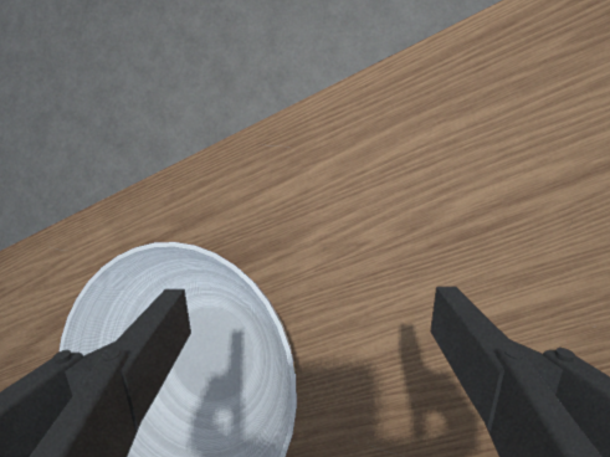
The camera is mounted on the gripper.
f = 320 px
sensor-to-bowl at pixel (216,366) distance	274 mm
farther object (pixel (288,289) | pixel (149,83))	pixel (149,83)
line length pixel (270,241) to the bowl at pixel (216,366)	117 mm
